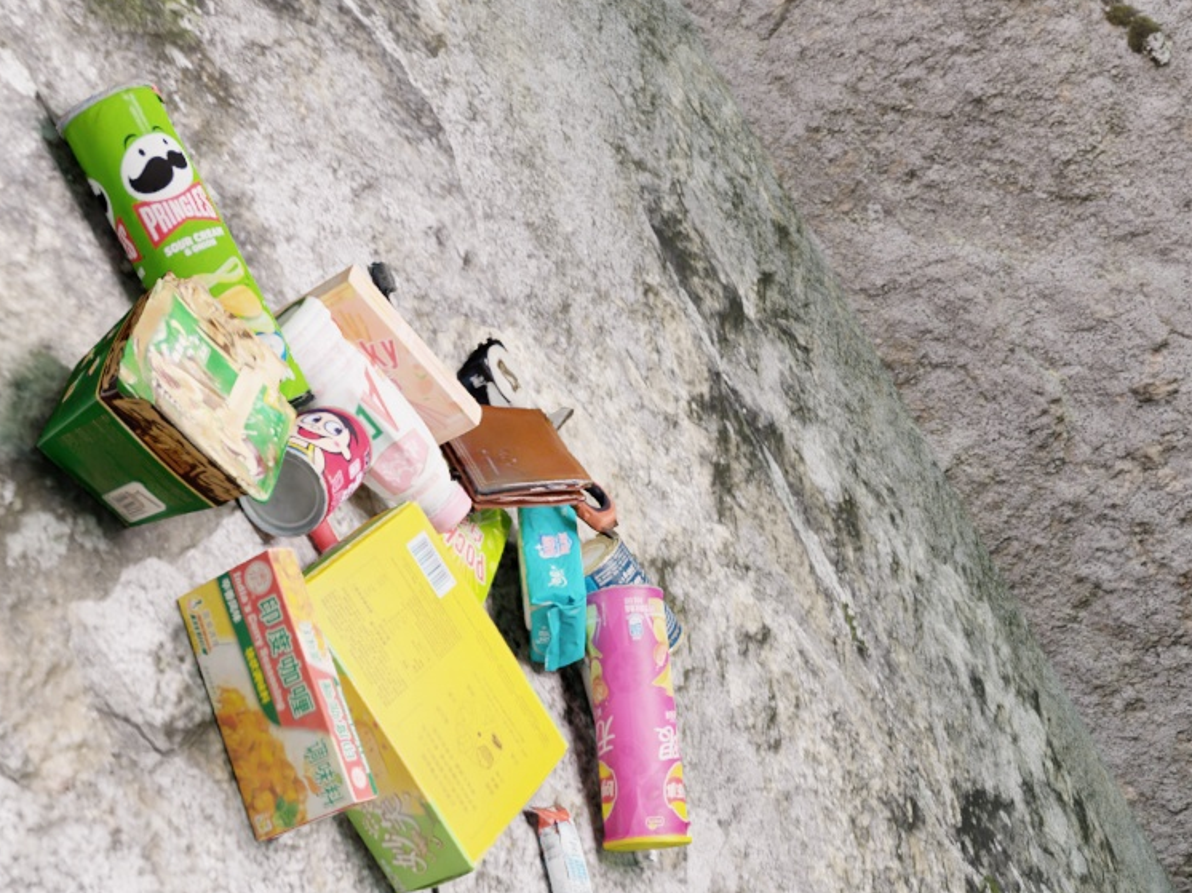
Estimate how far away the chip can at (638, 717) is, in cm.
120.4
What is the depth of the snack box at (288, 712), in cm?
86.1
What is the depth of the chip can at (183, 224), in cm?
97.7
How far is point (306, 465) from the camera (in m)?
0.964
